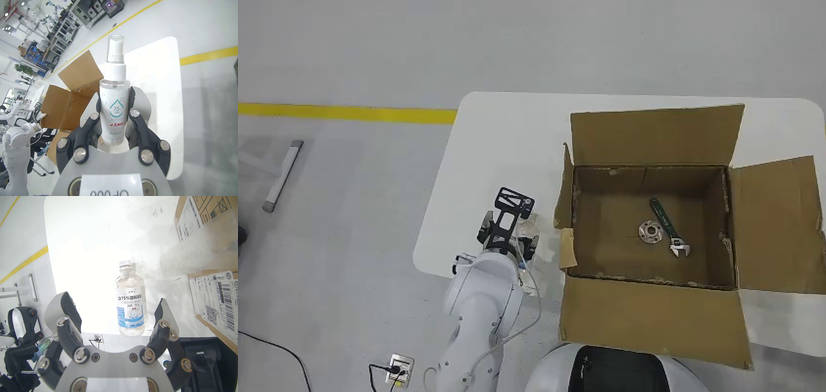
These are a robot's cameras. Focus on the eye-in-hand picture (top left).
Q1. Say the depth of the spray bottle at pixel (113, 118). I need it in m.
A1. 0.11m

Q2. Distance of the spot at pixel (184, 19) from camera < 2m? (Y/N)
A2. Y

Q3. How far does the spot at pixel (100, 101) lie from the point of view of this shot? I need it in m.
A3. 0.11m

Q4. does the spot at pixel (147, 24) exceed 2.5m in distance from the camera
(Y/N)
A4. N

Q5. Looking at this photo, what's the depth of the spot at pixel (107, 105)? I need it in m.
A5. 0.11m

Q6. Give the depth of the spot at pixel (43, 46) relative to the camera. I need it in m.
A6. 4.13m

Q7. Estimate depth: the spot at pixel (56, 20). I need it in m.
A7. 3.68m

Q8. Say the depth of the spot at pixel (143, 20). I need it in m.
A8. 1.57m

